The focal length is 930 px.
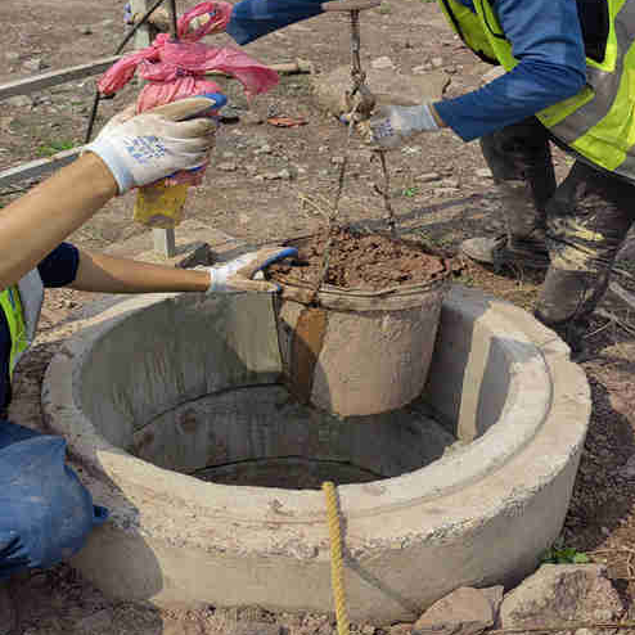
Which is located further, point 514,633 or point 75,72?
point 75,72

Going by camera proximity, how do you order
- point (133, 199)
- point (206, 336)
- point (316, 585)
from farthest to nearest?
point (133, 199)
point (206, 336)
point (316, 585)

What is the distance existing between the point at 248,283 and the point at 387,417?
1.04 meters

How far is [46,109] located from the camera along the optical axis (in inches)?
207

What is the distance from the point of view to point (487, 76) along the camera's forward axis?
554 centimetres

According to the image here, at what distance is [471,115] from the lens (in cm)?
267

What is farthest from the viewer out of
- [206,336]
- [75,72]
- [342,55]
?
[342,55]

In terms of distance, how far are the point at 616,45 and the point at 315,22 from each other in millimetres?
4273

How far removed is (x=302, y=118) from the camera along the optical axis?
17.0 feet

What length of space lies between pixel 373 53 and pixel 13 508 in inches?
185

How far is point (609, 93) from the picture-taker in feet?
9.23

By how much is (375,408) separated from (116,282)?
2.77 feet

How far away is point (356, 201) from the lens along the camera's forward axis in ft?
14.2

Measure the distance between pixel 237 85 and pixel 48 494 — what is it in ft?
13.3

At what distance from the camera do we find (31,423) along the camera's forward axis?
2.41 meters

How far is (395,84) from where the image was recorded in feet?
17.6

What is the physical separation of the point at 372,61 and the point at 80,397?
4.02 m

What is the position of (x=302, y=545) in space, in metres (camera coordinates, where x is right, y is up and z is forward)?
(-0.03, -0.50, 2.08)

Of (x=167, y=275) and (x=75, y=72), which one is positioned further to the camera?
(x=75, y=72)

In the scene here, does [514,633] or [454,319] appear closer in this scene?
[514,633]

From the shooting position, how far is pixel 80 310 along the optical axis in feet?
9.37

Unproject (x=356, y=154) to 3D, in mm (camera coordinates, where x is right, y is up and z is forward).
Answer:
(203, 842, 4798)

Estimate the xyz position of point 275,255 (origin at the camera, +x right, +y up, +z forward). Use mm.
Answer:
(-118, 176, 2613)
